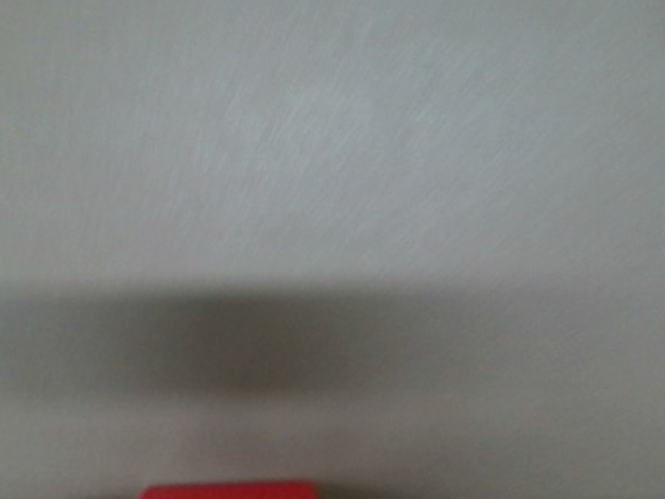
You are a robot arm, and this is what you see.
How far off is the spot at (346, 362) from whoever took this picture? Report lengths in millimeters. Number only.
183
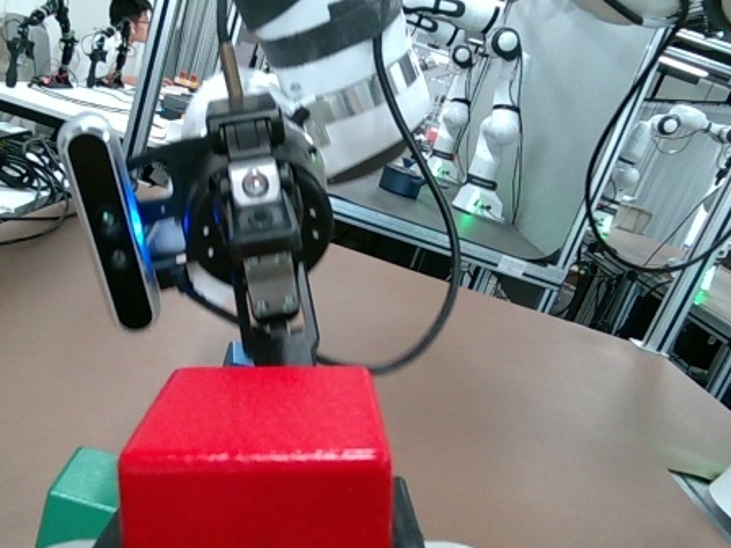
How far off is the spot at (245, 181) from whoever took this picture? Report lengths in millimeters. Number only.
306
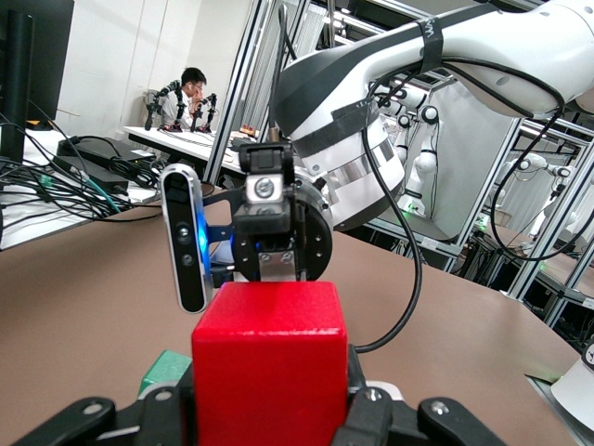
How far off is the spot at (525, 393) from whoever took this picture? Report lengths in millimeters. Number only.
678
